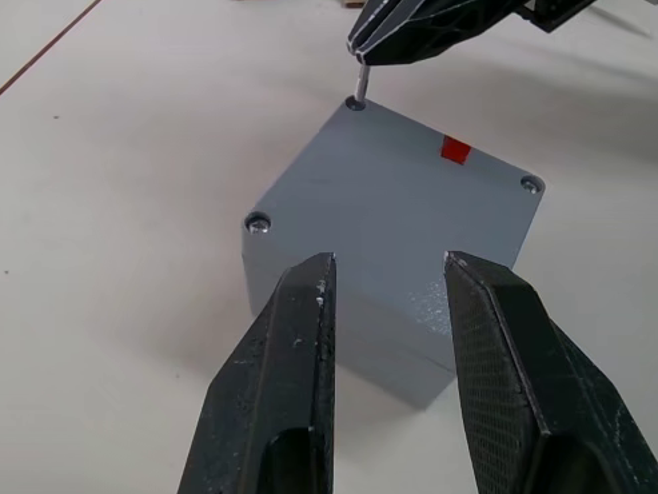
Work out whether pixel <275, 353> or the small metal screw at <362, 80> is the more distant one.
Looks like the small metal screw at <362, 80>.

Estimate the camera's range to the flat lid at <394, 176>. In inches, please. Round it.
It's 6in away.

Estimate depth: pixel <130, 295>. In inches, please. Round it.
I'd say 8in.

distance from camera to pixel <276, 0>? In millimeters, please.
The depth is 317mm.

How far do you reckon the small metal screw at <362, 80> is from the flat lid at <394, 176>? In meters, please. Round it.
Somewhere around 0.04m.

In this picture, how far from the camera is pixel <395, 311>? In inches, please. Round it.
Its depth is about 5in.

